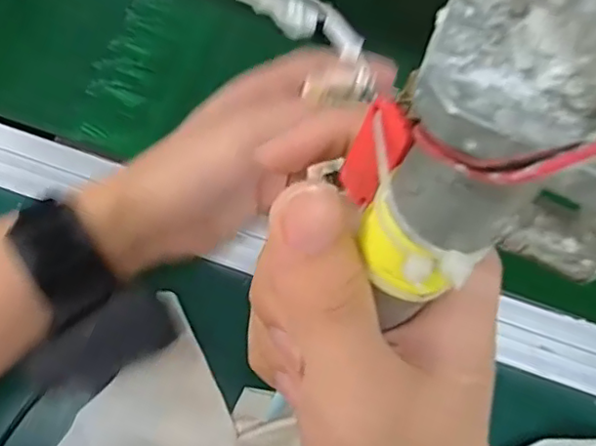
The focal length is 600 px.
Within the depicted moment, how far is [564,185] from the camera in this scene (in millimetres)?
99

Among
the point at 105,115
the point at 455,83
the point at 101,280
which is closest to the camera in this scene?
the point at 455,83

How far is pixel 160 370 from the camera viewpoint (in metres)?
0.342

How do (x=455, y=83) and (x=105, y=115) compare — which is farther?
(x=105, y=115)

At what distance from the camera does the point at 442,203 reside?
0.403 feet

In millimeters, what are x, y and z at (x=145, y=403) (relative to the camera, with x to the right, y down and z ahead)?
(-88, 101, 334)

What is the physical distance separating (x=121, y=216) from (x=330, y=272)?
16.4 cm

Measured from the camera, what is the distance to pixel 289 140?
0.167m

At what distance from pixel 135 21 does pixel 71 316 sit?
9.47 inches

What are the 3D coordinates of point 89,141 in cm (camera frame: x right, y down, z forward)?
(-14.1, -5.5, 38.5)

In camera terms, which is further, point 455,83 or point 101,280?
point 101,280

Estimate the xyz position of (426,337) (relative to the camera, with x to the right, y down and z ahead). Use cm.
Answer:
(3.2, 2.9, 16.1)

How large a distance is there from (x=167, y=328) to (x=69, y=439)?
80mm

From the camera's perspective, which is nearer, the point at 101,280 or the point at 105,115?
the point at 101,280

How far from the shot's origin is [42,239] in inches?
10.29

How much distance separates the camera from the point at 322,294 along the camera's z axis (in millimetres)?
142

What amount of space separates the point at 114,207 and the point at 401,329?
0.162m

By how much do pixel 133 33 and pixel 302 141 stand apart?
0.299m

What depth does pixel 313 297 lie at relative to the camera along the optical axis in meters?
0.142

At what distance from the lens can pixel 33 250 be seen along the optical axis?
0.260m

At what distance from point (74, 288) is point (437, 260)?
0.192 metres

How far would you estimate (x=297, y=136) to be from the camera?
16.7cm

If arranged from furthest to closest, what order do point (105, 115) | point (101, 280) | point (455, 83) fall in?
1. point (105, 115)
2. point (101, 280)
3. point (455, 83)
